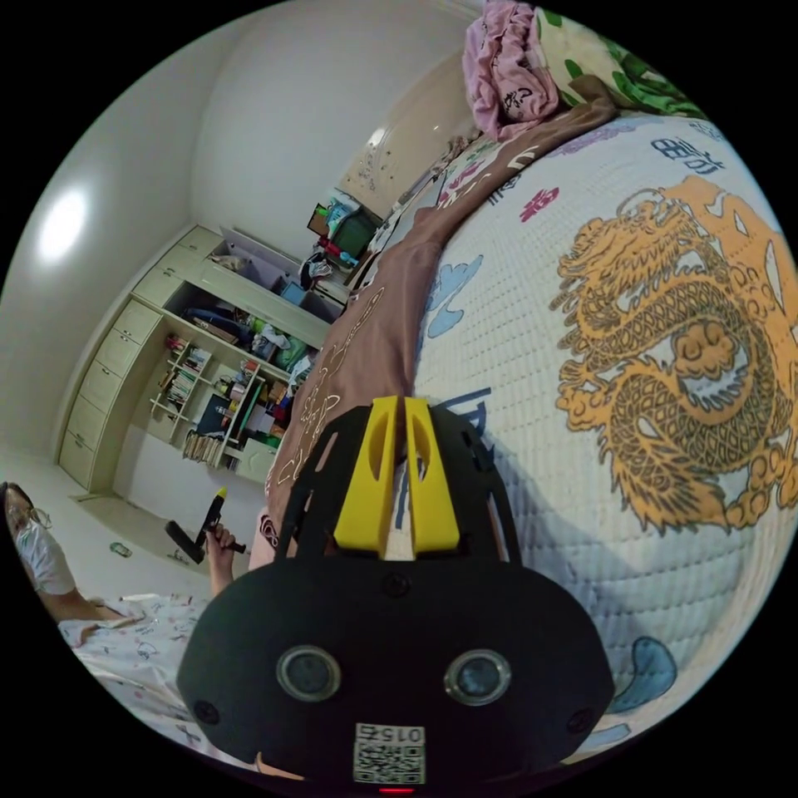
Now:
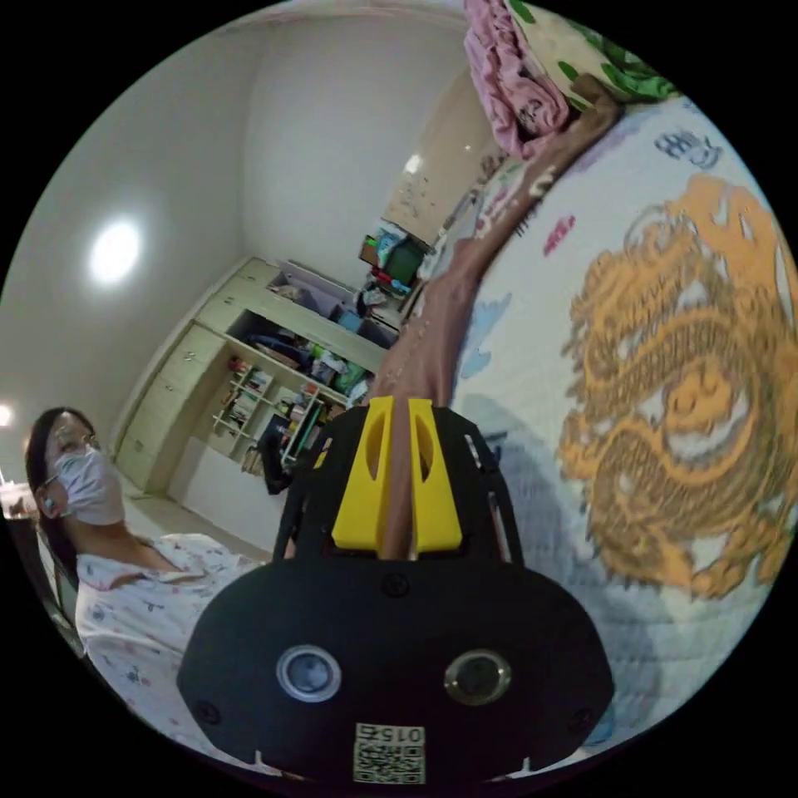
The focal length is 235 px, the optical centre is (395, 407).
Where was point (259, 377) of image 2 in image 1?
[197, 355]
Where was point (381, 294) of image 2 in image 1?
[328, 266]
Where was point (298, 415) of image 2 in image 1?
[239, 394]
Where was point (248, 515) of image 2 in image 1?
[194, 501]
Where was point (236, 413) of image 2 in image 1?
[174, 395]
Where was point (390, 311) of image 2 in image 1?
[335, 284]
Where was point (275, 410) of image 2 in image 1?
[214, 389]
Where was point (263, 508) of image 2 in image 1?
[209, 492]
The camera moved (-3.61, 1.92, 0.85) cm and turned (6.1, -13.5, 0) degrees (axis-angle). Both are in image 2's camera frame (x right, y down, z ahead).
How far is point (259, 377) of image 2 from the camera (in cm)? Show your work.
Same point in image 1: (197, 355)
Lens distortion: too large to triangulate
Estimated depth ≈ 336.7 cm
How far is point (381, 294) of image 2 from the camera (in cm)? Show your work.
Same point in image 1: (328, 266)
Lens distortion: too large to triangulate
Estimated depth ≈ 270.0 cm
